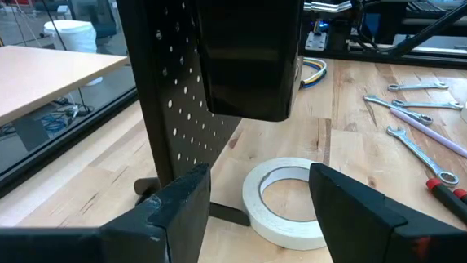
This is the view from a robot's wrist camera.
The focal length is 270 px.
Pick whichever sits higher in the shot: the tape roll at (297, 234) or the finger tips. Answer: The finger tips
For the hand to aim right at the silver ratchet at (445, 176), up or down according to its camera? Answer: Down
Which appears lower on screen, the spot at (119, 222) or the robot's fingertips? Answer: The spot at (119, 222)
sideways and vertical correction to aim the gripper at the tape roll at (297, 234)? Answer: Right 0.041 metres, down 0.117 metres
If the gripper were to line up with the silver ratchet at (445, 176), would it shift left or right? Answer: Right
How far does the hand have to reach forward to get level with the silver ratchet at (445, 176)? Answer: About 0.183 metres
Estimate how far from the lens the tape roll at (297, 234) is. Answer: About 0.240 metres
